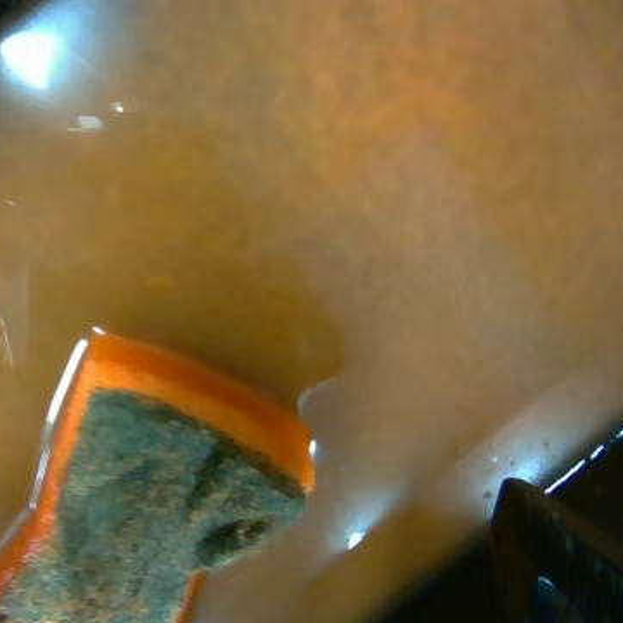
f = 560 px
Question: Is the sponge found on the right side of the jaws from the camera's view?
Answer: Nope

